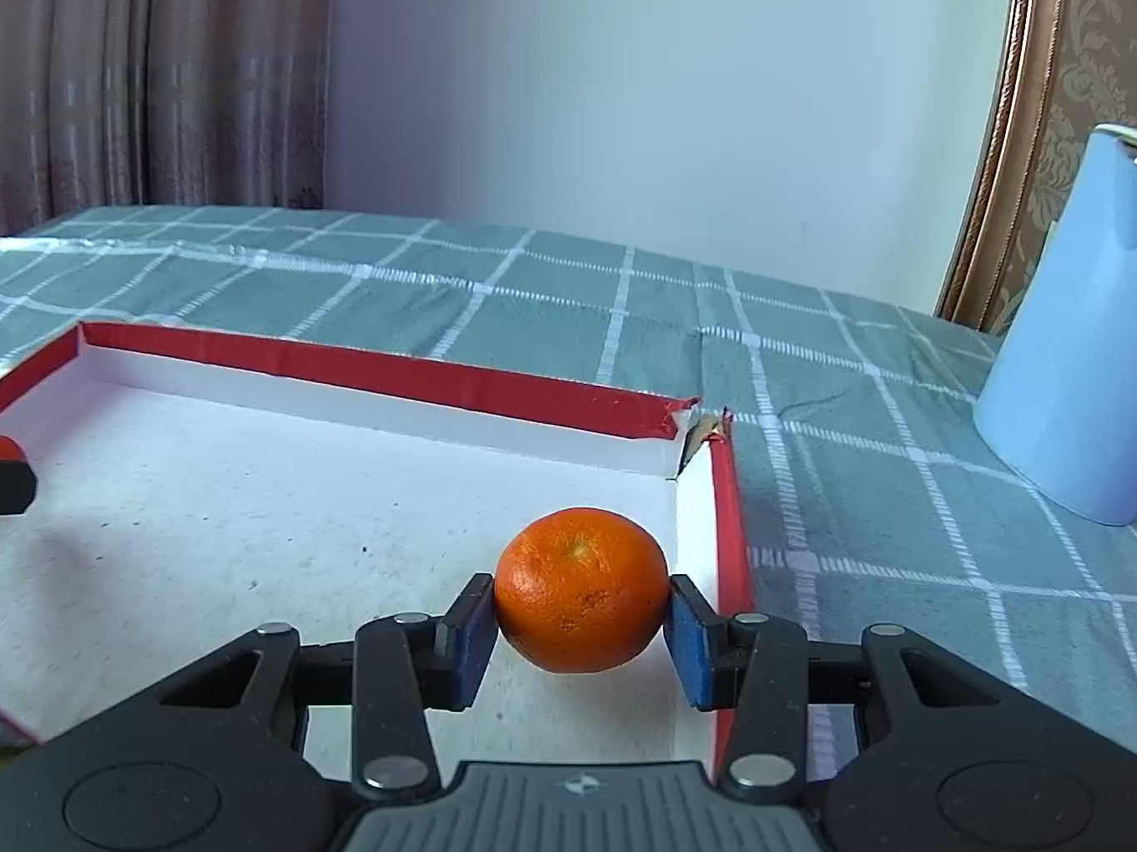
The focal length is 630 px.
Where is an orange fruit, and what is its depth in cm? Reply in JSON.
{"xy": [579, 582], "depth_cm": 12.3}
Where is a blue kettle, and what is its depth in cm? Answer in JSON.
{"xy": [1089, 390], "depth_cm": 27.6}
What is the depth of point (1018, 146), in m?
0.631
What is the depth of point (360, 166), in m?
1.169
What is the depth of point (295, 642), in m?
0.082
